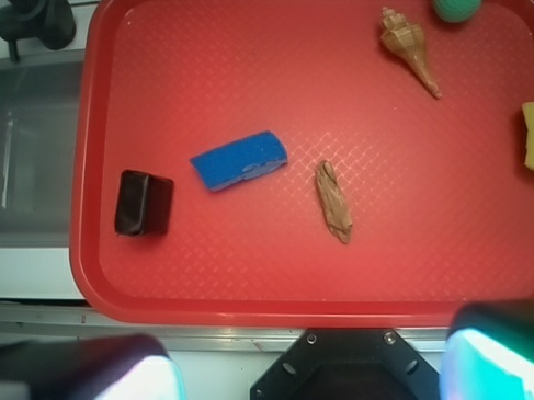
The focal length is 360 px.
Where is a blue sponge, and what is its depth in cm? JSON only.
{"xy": [240, 159], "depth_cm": 28.2}
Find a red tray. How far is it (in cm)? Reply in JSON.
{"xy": [314, 288], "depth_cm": 29.8}
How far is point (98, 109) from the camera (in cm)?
30.1
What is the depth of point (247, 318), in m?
0.285
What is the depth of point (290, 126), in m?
0.309
